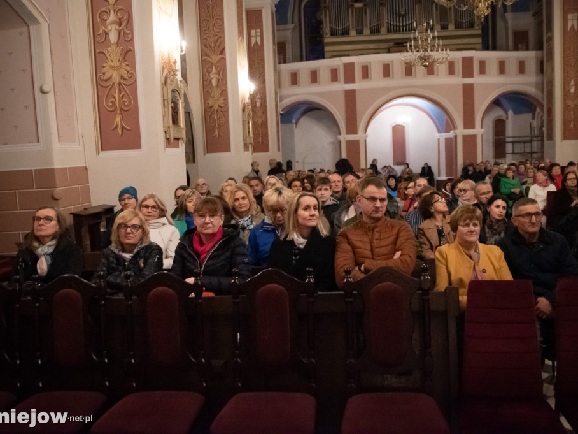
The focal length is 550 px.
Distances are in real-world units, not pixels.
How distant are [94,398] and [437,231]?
2774 millimetres

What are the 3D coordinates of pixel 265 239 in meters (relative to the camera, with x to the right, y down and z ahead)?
(-0.16, 0.15, 3.74)

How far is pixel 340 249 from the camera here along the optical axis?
3.08 metres

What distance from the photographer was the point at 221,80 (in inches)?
398

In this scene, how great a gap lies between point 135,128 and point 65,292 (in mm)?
3554

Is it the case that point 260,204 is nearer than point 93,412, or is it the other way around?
point 93,412

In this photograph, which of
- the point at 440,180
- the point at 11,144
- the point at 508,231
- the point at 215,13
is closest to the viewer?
the point at 508,231

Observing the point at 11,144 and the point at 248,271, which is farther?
the point at 11,144

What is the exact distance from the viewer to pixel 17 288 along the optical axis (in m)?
2.90

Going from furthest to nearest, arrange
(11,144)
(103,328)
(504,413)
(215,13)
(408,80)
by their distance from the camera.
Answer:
(408,80) → (215,13) → (11,144) → (103,328) → (504,413)

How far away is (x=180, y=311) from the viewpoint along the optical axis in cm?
272

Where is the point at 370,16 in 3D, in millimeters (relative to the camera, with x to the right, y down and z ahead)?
(2773, -6772, 18652)

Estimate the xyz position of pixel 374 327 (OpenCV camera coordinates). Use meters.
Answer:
(0.40, 0.52, 2.59)

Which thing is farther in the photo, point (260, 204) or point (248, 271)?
point (260, 204)

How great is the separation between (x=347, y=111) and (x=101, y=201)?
11737 mm

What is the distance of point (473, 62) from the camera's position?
16.3 metres

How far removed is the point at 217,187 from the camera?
1027cm

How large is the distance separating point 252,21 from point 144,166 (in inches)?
380

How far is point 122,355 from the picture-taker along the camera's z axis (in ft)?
9.49

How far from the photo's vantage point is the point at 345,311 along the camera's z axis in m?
2.69

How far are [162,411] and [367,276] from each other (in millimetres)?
1106

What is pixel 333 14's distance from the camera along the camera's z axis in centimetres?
1854

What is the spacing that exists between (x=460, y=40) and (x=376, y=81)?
386 centimetres
